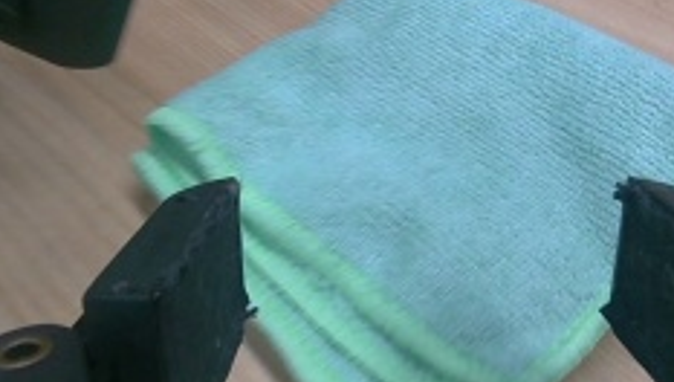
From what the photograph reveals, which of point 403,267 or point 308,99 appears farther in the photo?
point 308,99

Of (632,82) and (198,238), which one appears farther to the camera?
(632,82)

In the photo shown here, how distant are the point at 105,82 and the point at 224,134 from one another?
0.08 metres

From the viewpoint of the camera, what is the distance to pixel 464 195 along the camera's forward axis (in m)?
0.16

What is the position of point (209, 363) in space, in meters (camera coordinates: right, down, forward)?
(-0.016, 0.022, 0.082)

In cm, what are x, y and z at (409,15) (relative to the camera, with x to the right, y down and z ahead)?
(2.3, -5.5, 19.6)

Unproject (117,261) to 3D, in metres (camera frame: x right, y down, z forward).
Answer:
(-0.026, 0.008, 0.075)

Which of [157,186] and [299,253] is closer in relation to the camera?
[299,253]

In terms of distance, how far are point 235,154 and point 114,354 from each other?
0.11m

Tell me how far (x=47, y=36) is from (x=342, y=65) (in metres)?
0.08

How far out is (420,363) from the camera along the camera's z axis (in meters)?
0.13

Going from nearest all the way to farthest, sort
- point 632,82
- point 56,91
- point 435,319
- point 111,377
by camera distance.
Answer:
1. point 111,377
2. point 435,319
3. point 632,82
4. point 56,91

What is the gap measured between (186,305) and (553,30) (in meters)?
0.14

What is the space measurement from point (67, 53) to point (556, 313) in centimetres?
12.3

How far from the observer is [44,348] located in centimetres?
6.6

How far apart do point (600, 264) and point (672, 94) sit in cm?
5.2

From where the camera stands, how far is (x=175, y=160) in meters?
0.17

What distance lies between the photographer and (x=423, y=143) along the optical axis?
6.77 inches

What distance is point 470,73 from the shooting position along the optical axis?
0.18m

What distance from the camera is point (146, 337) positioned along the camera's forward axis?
0.223ft

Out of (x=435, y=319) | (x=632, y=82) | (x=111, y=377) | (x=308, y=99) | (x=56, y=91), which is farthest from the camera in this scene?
(x=56, y=91)

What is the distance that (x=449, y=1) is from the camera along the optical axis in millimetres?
193

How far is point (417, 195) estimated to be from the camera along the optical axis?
158 mm
